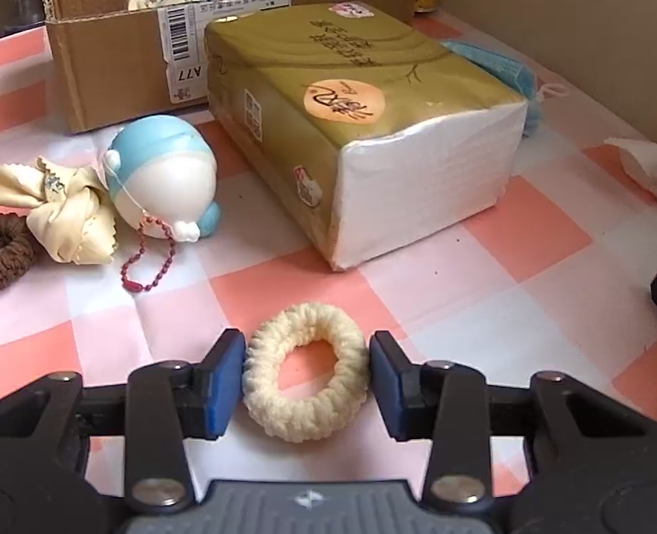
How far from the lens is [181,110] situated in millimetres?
279

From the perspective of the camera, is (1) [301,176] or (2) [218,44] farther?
(2) [218,44]

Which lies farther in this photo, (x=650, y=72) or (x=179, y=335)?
(x=650, y=72)

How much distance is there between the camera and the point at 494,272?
0.205 m

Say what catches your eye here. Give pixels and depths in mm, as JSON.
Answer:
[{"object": "large tissue pack", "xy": [355, 118], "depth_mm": 168}, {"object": "blue-white squishy toy", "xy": [163, 179], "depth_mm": 181}, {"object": "cream knitted scrunchie", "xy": [305, 372], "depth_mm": 160}, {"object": "cardboard box", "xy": [122, 63], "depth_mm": 236}, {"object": "knotted cream cloth", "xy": [67, 207], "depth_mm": 179}]

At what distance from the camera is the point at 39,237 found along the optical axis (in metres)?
0.177

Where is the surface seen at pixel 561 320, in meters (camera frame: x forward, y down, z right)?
(0.188, 0.023, 0.093)

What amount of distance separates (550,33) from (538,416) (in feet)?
1.199

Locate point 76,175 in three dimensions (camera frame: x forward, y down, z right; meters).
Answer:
(0.190, -0.036, -0.104)

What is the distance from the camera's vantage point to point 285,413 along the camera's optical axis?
0.459 ft

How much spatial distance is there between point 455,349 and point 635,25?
10.97 inches

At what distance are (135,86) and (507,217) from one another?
0.668 ft

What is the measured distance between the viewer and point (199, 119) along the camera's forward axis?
274 mm

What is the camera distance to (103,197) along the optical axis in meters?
0.191

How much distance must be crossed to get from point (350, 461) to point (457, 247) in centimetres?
10.6

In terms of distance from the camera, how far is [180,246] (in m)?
0.205

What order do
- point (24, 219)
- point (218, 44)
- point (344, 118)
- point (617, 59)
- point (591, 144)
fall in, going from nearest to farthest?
point (344, 118)
point (24, 219)
point (218, 44)
point (591, 144)
point (617, 59)

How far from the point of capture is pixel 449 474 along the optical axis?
2.76 inches
